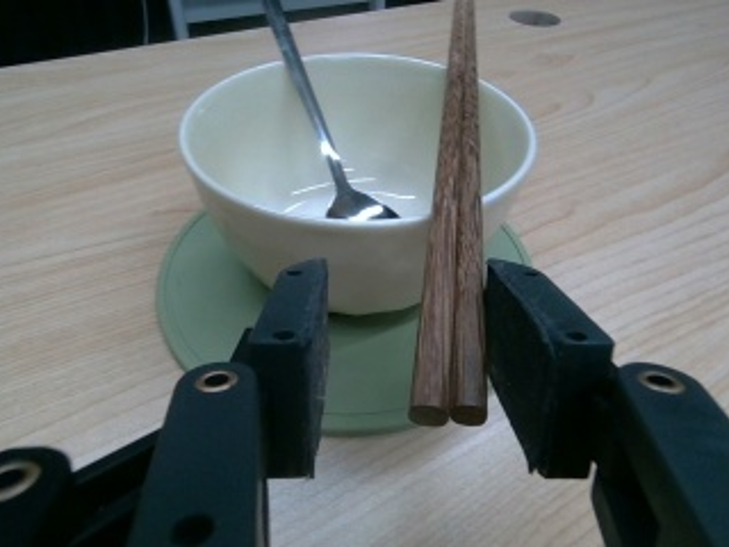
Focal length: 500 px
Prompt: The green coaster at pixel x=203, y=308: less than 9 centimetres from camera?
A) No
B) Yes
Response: A)

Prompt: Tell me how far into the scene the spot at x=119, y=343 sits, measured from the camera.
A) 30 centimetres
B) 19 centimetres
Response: B)

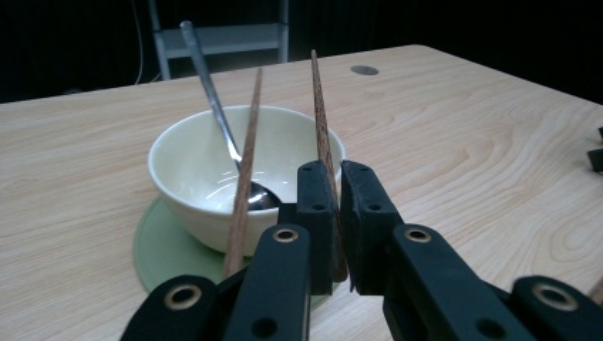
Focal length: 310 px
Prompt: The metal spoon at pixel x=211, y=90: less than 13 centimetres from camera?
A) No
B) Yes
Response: A)

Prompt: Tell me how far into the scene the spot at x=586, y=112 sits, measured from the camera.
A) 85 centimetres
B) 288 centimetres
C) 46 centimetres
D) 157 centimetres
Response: C)

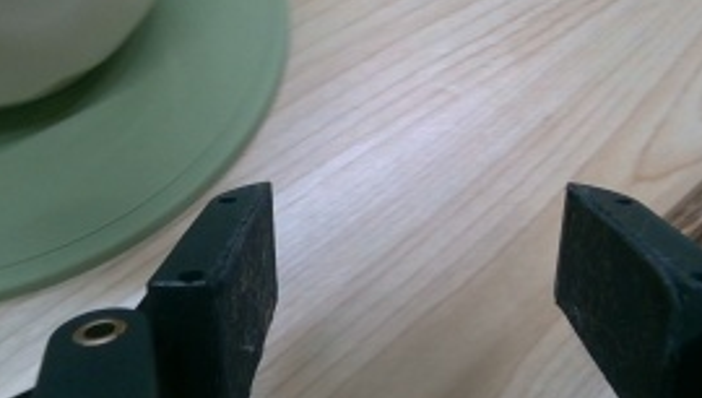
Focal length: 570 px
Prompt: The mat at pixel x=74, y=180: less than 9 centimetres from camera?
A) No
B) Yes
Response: A)

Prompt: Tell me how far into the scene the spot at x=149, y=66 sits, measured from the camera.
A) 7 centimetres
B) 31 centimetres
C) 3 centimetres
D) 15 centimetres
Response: D)

